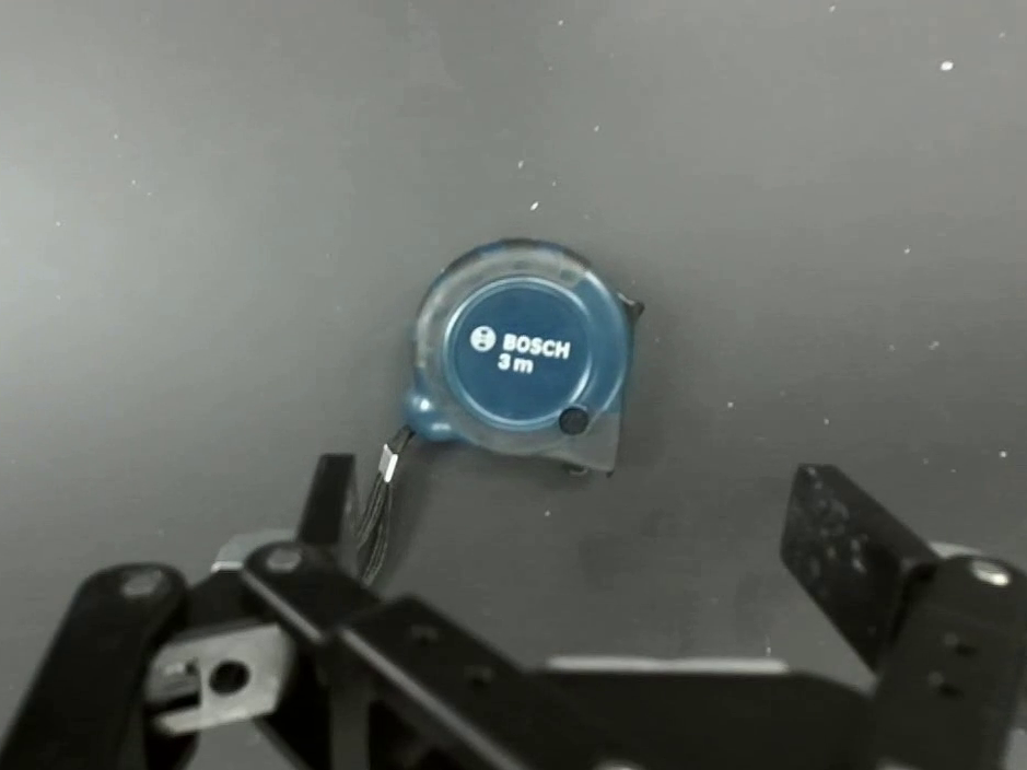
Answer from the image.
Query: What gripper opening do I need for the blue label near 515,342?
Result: 38 millimetres or so.
